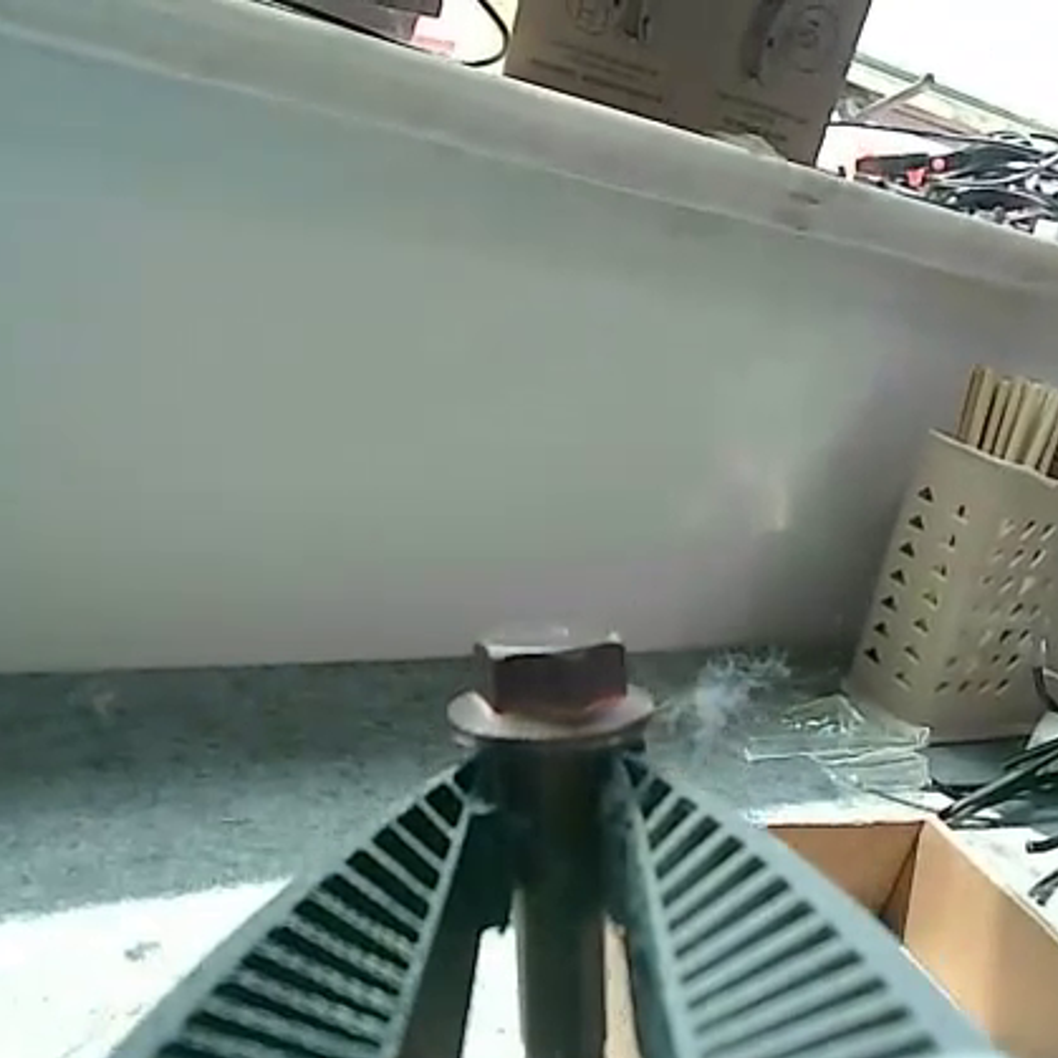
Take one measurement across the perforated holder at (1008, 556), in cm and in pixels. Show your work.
Real span ≈ 14.7 cm
Edges: (962, 737), (1045, 480)
Span in pixels = √((1045 − 962)² + (737 − 480)²) = 270 px
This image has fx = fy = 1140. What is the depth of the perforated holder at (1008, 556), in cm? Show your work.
Depth = focal length × real span ÷ span in pixels = 1140 × 14.7 ÷ 270 = 62.1 cm
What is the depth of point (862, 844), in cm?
42.7
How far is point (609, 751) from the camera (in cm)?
11.8
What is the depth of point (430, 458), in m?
0.522
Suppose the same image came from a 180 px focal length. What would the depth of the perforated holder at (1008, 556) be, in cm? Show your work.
Depth = focal length × real span ÷ span in pixels = 180 × 14.7 ÷ 270 = 9.8 cm
